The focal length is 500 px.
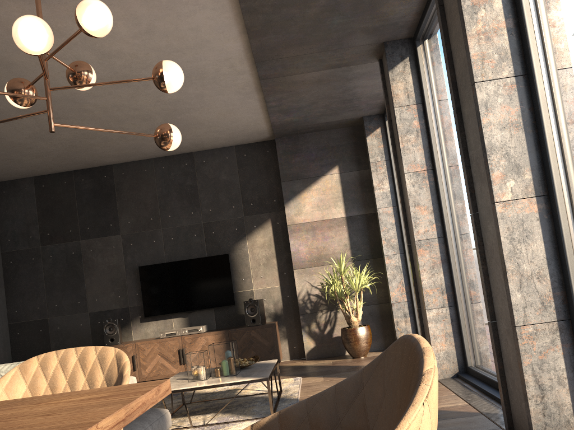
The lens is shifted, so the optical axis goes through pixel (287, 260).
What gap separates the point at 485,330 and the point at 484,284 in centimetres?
114

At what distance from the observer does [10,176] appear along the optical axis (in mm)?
6935

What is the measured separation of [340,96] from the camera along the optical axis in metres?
5.53

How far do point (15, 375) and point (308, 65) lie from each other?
402cm

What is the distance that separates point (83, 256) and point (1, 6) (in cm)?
413

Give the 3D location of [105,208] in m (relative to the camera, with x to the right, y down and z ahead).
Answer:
(-2.56, -0.73, 6.98)

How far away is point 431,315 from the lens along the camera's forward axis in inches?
167

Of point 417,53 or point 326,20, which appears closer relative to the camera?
point 326,20

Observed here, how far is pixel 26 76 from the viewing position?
426cm

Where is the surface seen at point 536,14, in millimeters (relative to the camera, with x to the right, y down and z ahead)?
(1176, -1163, 2337)

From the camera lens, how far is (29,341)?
6.93 metres

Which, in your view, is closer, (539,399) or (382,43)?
(539,399)

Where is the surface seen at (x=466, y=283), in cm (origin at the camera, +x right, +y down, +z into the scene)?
(145, 19, 399)

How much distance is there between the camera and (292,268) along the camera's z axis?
6.78 meters

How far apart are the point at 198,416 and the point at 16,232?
468 centimetres

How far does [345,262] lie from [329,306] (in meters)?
0.61

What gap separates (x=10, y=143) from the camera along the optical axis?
5700mm

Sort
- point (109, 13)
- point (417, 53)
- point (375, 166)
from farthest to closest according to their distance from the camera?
point (375, 166) > point (417, 53) > point (109, 13)

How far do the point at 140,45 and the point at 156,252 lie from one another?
3395 millimetres

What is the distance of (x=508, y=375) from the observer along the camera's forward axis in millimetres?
2620

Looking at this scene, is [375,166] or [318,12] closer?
[318,12]

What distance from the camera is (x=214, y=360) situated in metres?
3.93

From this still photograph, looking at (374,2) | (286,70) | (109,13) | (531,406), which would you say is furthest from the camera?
(286,70)
